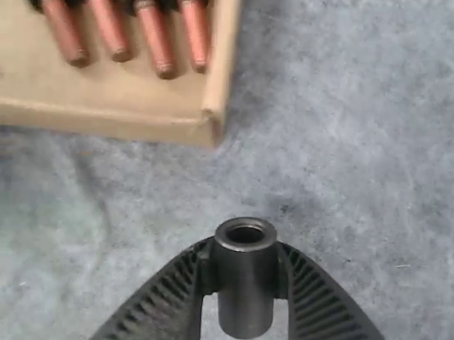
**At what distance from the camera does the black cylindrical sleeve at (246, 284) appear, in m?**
0.113m.

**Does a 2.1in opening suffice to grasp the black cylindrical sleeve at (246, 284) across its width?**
Yes.

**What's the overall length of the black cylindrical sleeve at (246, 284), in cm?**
4.1cm.

